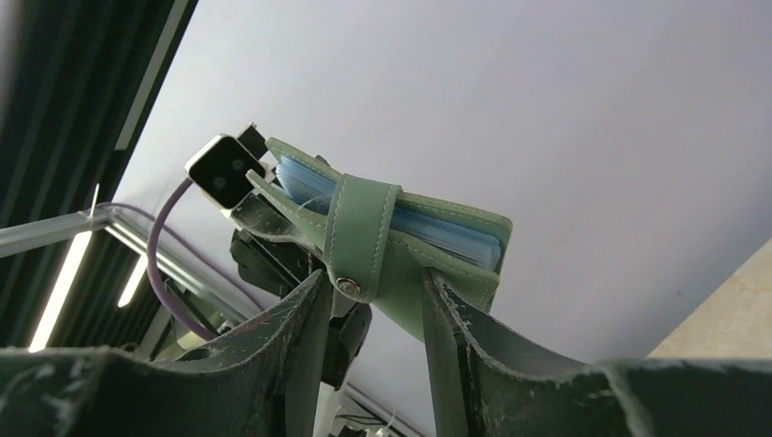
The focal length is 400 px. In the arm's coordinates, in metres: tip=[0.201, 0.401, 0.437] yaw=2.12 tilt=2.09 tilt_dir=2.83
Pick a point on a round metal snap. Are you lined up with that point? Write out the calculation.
Round metal snap: at (347, 284)
Going straight down, the gripper lands at: (408, 300)
Offset right in the image ~ -0.009 m
Offset up in the image ~ -0.007 m (measured parallel to the ground, though from here the point appears above the landing spot)
Image right, in the arm's axes = (cos(yaw), sin(yaw)) = (cos(2.12), sin(2.12)) = (-0.522, 0.853)
Image up, in the arm's axes = (-sin(yaw), cos(yaw)) = (-0.853, -0.522)
Move = offset right * image right + offset up * image up = -0.009 * (-0.522, 0.853) + (-0.007) * (-0.853, -0.522) = (0.011, -0.004) m
Target = tip + move = (0.201, 0.401) + (0.011, -0.004) = (0.212, 0.397) m
Distance to move = sqrt(0.011**2 + (-0.004)**2) = 0.012 m
Lined up (within 0.02 m)? 0.012 < 0.02, so yes
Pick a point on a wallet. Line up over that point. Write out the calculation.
Wallet: at (376, 259)
Going straight down, the gripper lands at: (408, 300)
Offset right in the image ~ 0.004 m
Offset up in the image ~ -0.016 m (measured parallel to the ground, though from here the point appears above the landing spot)
Image right, in the arm's axes = (cos(yaw), sin(yaw)) = (cos(2.12), sin(2.12)) = (-0.522, 0.853)
Image up, in the arm's axes = (-sin(yaw), cos(yaw)) = (-0.853, -0.522)
Move = offset right * image right + offset up * image up = 0.004 * (-0.522, 0.853) + (-0.016) * (-0.853, -0.522) = (0.012, 0.012) m
Target = tip + move = (0.201, 0.401) + (0.012, 0.012) = (0.213, 0.413) m
Distance to move = sqrt(0.012**2 + 0.012**2) = 0.017 m
Lined up already (within 0.02 m)? 0.017 < 0.02, so yes
